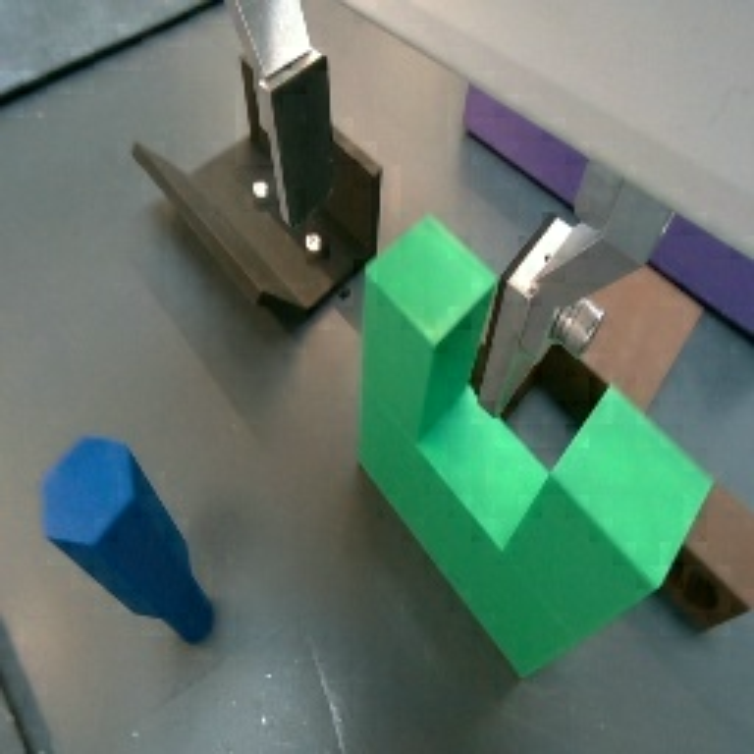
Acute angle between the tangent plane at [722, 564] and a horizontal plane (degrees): 1
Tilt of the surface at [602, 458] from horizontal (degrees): 1
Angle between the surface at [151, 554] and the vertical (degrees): 1
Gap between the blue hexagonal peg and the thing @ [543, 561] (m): 0.073
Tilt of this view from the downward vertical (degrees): 34
